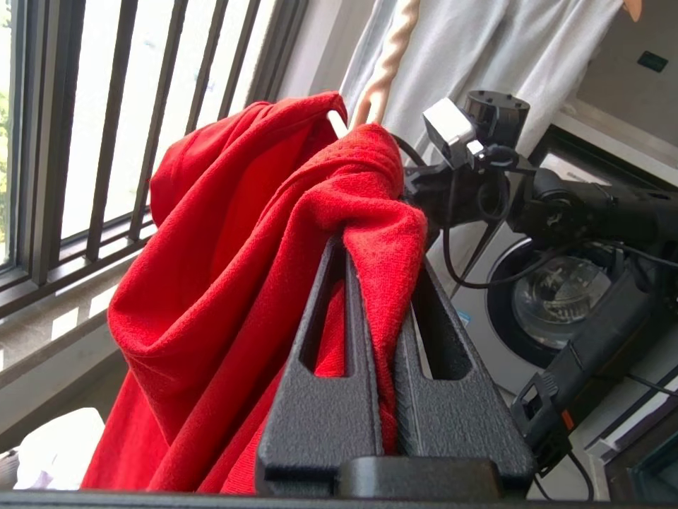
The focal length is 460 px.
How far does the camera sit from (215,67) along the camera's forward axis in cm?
111.8

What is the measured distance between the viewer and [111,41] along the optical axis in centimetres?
80.8

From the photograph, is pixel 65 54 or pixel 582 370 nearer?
pixel 582 370

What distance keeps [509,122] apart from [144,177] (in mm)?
834

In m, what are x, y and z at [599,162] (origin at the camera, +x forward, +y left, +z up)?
(1.418, -0.793, 0.278)

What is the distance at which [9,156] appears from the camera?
2.609ft

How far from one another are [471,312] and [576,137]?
640 mm

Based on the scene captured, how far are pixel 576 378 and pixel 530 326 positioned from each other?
1.114m

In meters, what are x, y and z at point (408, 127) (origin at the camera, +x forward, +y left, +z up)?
(0.837, -0.124, 0.228)

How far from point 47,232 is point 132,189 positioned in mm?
248

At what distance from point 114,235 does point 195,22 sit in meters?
0.506

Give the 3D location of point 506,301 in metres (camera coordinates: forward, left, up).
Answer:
(1.522, -0.545, -0.155)

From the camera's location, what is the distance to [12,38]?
714mm

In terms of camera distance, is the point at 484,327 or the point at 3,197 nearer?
the point at 3,197

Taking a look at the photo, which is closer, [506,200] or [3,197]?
[506,200]

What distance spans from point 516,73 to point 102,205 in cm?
79.8

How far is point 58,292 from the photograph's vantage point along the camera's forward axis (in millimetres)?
951

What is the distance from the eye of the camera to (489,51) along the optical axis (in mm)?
742

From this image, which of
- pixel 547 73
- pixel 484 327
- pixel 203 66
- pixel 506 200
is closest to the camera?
pixel 506 200

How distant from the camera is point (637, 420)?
1.525m

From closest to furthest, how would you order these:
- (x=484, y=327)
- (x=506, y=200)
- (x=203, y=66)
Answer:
1. (x=506, y=200)
2. (x=203, y=66)
3. (x=484, y=327)

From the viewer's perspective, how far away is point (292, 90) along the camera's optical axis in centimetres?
142.3

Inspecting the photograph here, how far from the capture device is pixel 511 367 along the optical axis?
1.631m
